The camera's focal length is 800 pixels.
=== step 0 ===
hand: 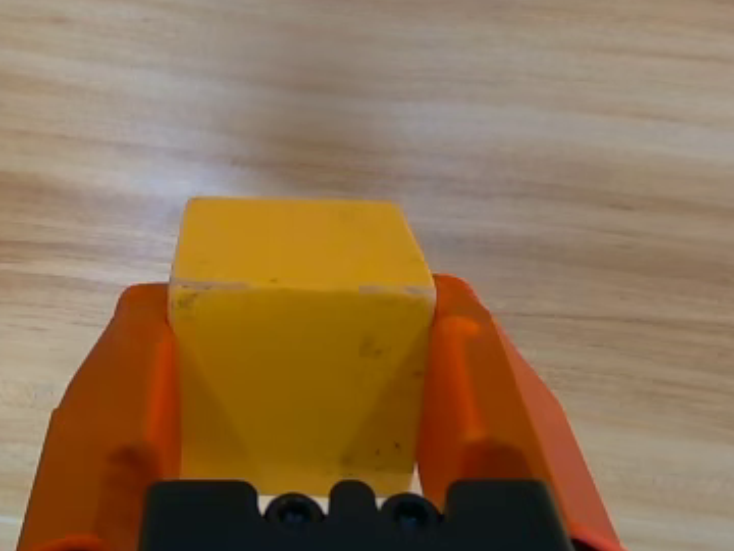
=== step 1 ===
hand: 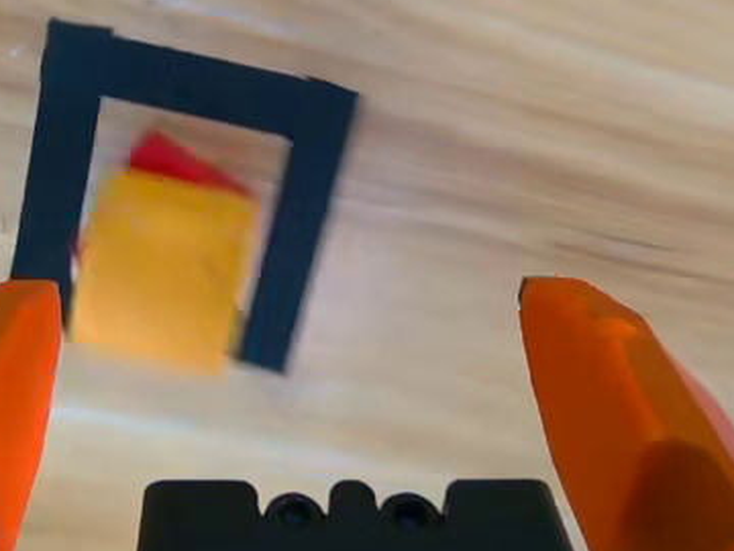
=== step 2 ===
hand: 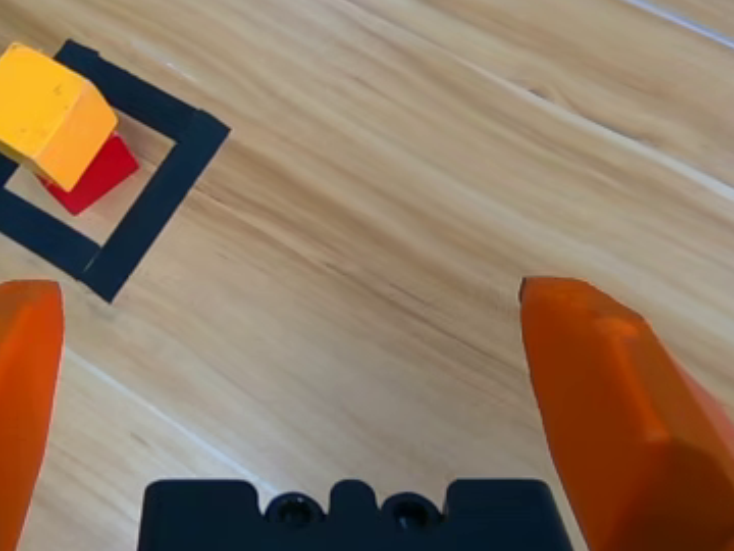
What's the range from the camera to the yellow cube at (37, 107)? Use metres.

The camera sees the yellow cube at (37, 107) at a depth of 0.298 metres.

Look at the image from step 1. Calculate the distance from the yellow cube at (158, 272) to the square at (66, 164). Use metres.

The distance separating the yellow cube at (158, 272) and the square at (66, 164) is roughly 0.089 metres.

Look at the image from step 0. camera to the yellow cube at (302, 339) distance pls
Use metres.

Relative to the camera, the yellow cube at (302, 339) sits at a depth of 0.127 metres.

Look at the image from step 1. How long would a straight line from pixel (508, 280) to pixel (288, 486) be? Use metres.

The estimated distance from pixel (288, 486) to pixel (508, 280) is 0.111 metres.

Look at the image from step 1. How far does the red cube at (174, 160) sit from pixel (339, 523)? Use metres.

The real-world distance between pixel (339, 523) and the red cube at (174, 160) is approximately 0.199 metres.

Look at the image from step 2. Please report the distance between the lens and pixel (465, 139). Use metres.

The distance from the camera to pixel (465, 139) is 0.383 metres.

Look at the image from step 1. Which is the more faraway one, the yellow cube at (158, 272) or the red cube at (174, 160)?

Given the yellow cube at (158, 272) and the red cube at (174, 160), the farther one from the lens is the red cube.

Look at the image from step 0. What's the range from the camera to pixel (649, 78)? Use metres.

Looking through the camera, pixel (649, 78) is about 0.245 metres away.

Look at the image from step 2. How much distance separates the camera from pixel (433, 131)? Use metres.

Measured from the camera, pixel (433, 131) is 0.384 metres away.

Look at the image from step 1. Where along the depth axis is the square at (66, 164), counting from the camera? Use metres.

The depth of the square at (66, 164) is 0.253 metres.

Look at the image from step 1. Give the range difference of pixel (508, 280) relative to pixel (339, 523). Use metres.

Along the optical axis, pixel (508, 280) is offset behind pixel (339, 523) by 0.211 metres.

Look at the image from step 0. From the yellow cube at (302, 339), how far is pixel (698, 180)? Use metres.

The yellow cube at (302, 339) and pixel (698, 180) sit about 0.175 metres from each other.

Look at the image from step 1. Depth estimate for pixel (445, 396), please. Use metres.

The range from the camera to pixel (445, 396) is 0.300 metres.

